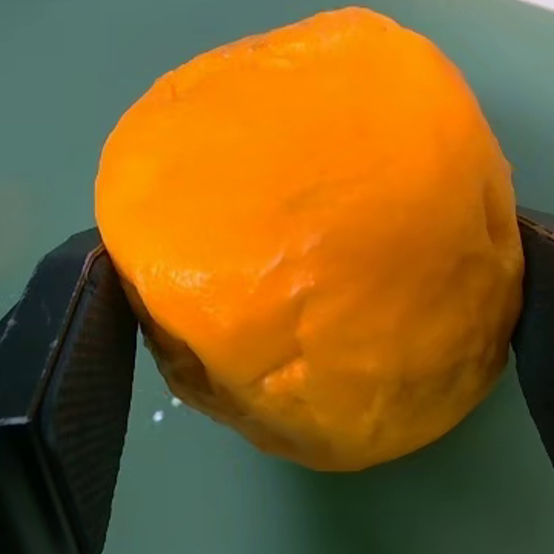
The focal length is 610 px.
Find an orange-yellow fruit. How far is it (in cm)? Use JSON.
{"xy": [304, 195], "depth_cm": 7.0}
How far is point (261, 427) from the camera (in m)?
0.076
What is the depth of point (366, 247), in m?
0.069
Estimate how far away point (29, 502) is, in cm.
6.0
